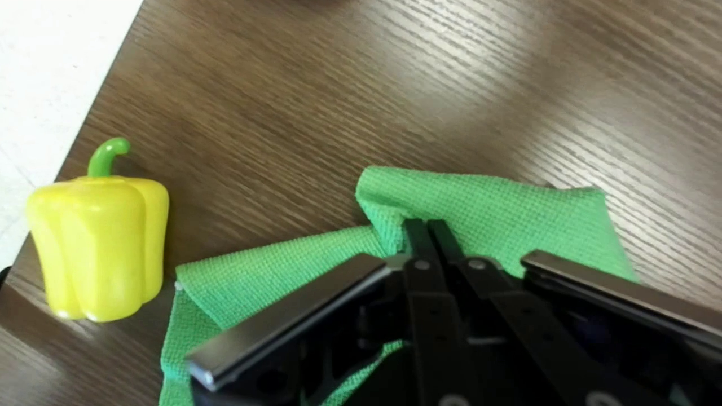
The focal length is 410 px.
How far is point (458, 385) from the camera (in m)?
0.070
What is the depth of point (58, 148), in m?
0.197
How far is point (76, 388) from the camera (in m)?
0.206
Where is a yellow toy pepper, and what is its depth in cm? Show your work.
Pixel: (101, 248)
Edge pixels: (88, 166), (124, 318)
Size in the image = √((124 − 88)² + (318 − 166)²) = 156 px
True size ≈ 6.5 cm
Depth = focal length × true size / size in the image = 410 × 6.5 / 156 = 17.1 cm
